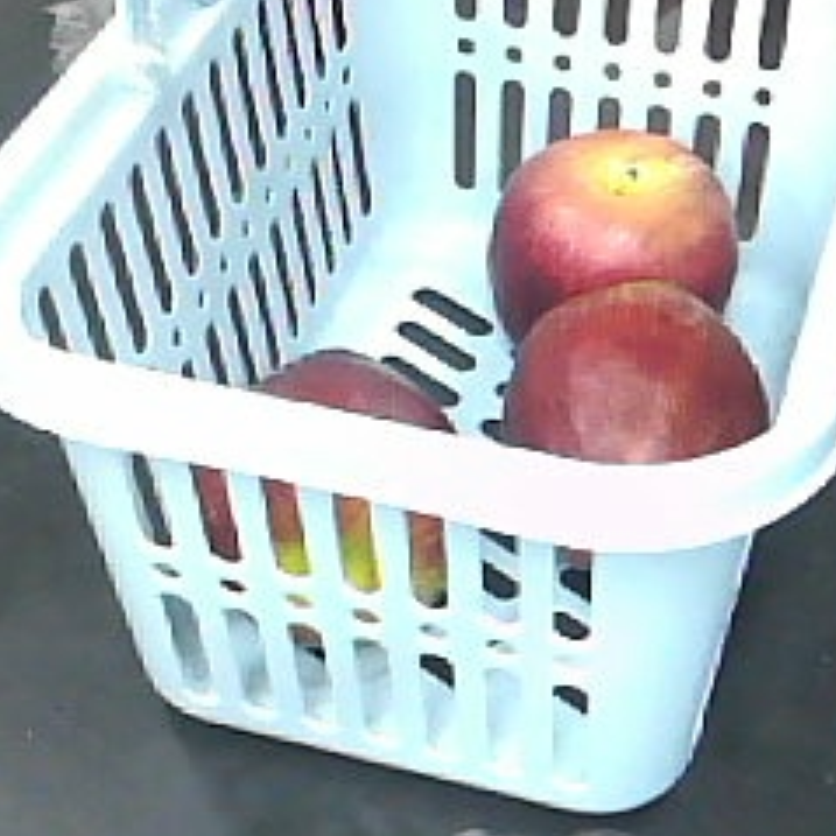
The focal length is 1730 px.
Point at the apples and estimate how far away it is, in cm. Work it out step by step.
Position in the image: (617, 225)
Edge pixels: (490, 244), (732, 209)
Size in pixels = sqrt((732 - 490)^2 + (244 - 209)^2) = 245 px
True size: about 7.5 cm
Distance = focal length * true size / size in pixels = 1730 * 7.5 / 245 = 53.0 cm
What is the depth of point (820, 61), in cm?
53.6
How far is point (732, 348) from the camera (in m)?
0.49
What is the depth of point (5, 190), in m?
0.38
